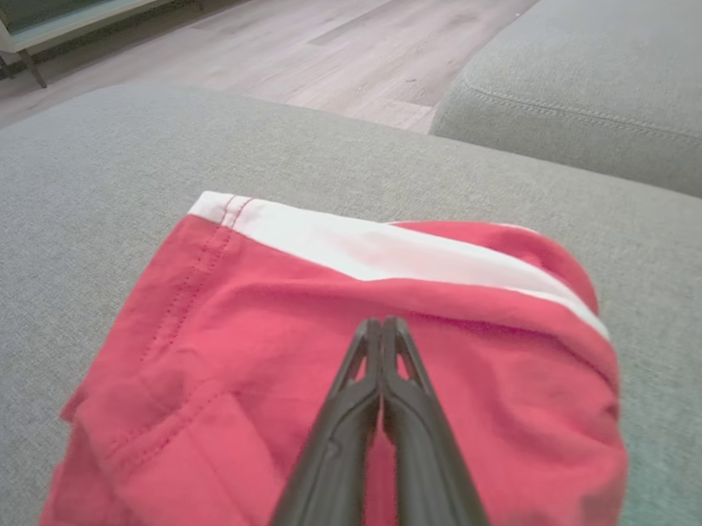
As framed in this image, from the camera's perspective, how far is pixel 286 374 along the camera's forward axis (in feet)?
0.368

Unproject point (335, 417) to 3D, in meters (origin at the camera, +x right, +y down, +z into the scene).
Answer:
(-0.003, 0.028, 0.069)

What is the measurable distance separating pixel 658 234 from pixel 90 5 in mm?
2550

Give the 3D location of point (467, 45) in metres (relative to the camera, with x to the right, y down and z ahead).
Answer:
(0.479, -0.891, 1.641)

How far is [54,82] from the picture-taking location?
1.912 metres

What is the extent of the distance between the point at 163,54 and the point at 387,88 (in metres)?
1.311

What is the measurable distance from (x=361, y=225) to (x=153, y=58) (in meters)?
2.338

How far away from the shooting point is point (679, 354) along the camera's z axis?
0.140 metres

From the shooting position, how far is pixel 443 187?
250 mm

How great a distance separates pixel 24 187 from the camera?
339mm

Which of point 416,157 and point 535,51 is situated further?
point 535,51

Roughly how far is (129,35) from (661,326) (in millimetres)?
2974

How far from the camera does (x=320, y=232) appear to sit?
0.493 ft

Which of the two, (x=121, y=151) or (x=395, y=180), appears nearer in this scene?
(x=395, y=180)

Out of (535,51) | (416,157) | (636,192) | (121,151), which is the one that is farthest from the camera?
(535,51)

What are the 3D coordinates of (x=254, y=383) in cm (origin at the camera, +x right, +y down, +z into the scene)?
(-2.7, 3.4, 11.0)

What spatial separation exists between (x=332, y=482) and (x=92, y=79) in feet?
7.535

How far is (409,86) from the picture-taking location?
1395mm

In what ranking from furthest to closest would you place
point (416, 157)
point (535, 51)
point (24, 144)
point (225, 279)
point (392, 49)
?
1. point (392, 49)
2. point (535, 51)
3. point (24, 144)
4. point (416, 157)
5. point (225, 279)

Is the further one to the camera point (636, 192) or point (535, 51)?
point (535, 51)

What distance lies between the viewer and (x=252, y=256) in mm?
147

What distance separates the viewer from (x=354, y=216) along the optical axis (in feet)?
0.768

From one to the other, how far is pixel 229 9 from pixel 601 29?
2.687 metres
